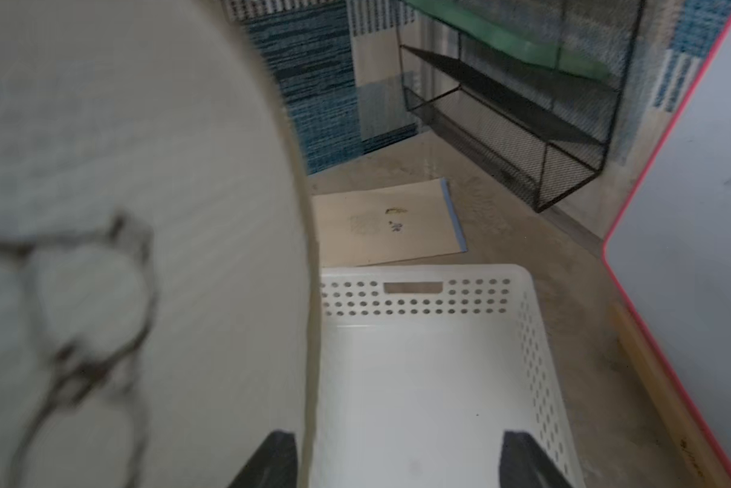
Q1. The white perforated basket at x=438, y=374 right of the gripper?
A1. yes

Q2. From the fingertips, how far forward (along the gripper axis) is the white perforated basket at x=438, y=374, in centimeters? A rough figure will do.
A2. 28

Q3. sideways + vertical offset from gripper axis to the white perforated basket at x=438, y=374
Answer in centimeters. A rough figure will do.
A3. 4 to the right and 25 down

